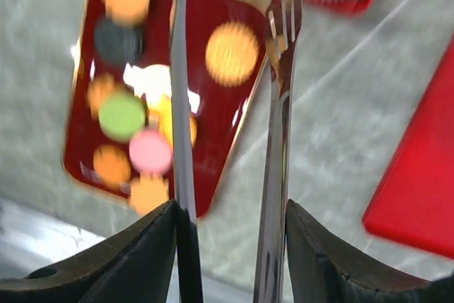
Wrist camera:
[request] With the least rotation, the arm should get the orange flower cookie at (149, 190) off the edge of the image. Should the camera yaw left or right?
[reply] right
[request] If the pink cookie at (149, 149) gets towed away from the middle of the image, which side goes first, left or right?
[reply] left
